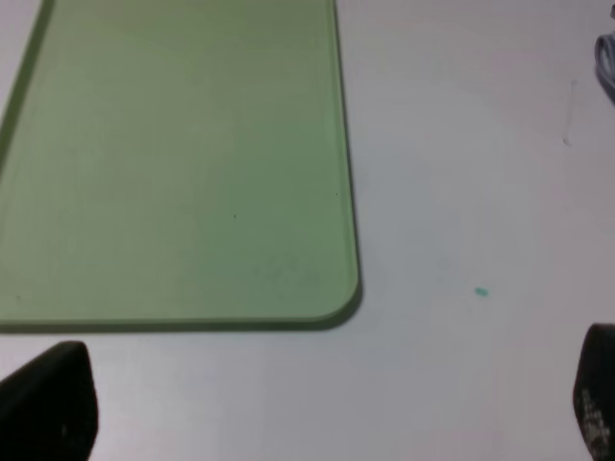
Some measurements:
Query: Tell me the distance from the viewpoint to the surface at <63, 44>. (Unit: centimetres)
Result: ~51.4 centimetres
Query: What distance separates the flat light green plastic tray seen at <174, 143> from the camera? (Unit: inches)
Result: ~18.1 inches
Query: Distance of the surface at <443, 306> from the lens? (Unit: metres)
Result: ~0.394 metres
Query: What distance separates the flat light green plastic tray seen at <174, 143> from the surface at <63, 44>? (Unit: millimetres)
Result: ~152 millimetres
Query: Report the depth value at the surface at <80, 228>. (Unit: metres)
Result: ~0.412 metres
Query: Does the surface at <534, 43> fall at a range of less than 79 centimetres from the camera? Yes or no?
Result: Yes
